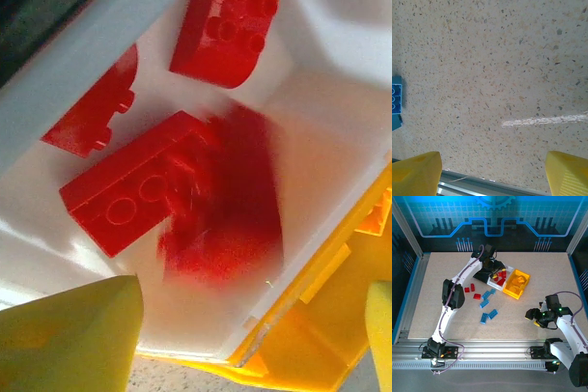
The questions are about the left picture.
Q1. In the approach direction, what's the distance between the fingertips and the white bin near (345,16) (inches)? Roughly is fine. Format: JSON
A1. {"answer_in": 4}

Q2. Vertical offset of the white bin near (345,16) w.r.t. gripper axis, tool frame. [inches] Roughly is fine. Format: JSON Use signs: + is up.
A2. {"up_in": 2}

Q3. Is the white bin near (345,16) positioned to the left or right of the gripper in this frame? Format: JSON
A3. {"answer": "right"}

